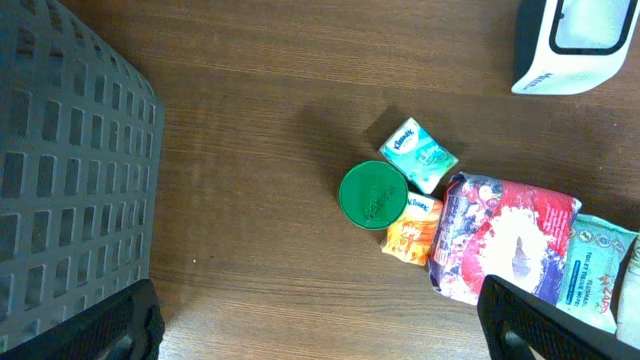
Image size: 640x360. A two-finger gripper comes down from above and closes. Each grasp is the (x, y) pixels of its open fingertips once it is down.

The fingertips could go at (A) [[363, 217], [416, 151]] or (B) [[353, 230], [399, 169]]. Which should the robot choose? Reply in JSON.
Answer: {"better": "B", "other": "finger_hits_object"}

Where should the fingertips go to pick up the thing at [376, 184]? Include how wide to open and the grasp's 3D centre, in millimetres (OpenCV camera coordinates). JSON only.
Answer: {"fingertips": [[361, 235], [378, 154]], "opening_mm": 87, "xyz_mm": [50, 15, 339]}

